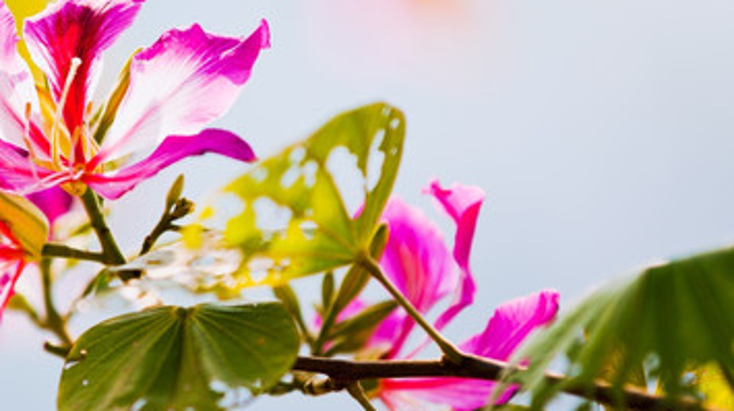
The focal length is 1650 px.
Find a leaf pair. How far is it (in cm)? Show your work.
Pixel: (170, 368)
Opposite edges: (58, 405), (296, 329)
Size in pixels = sqrt((296 - 58)^2 + (405 - 329)^2) = 250 px
True size ≈ 6.2 cm
Distance from the camera = focal length * true size / size in pixels = 1650 * 6.2 / 250 = 40.9 cm
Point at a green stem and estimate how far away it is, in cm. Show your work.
Pixel: (414, 312)
Opposite edges: (362, 259), (460, 360)
Size in pixels = sqrt((460 - 362)^2 + (360 - 259)^2) = 141 px
True size ≈ 3.6 cm
Distance from the camera = focal length * true size / size in pixels = 1650 * 3.6 / 141 = 42.1 cm
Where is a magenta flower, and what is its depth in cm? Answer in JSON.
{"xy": [63, 96], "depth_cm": 45.6}
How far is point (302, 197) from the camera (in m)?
0.418
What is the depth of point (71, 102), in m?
0.467
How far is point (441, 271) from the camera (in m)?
0.507
